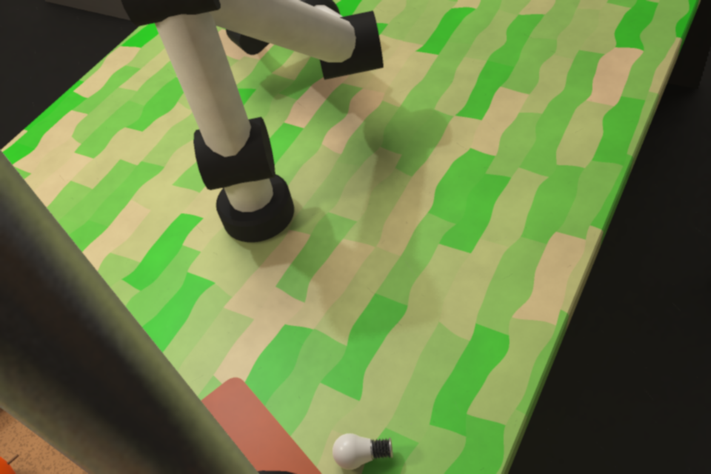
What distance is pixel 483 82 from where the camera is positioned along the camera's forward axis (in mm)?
872

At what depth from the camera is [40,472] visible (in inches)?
24.24

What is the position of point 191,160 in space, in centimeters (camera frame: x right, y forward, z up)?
(-20.5, 85.8, 9.6)

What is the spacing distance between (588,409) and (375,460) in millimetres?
741

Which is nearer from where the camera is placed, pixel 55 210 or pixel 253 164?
pixel 253 164

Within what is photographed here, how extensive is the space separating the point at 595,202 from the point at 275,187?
13.49 inches

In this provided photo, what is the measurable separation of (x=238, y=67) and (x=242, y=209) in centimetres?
31.5

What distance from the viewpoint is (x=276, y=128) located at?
34.39 inches

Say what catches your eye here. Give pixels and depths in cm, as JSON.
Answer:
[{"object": "bulb", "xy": [359, 450], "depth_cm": 56.4}]

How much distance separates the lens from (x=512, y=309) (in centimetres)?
65.6

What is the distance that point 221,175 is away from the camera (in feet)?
2.25

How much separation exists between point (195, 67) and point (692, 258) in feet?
3.72

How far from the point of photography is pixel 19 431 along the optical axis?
0.65m

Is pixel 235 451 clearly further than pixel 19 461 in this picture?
No

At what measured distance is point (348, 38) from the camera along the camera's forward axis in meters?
0.73

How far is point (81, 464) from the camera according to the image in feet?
0.81

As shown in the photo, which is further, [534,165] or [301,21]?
[534,165]

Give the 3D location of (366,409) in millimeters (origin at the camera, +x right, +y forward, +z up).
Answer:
(10, 613, -153)
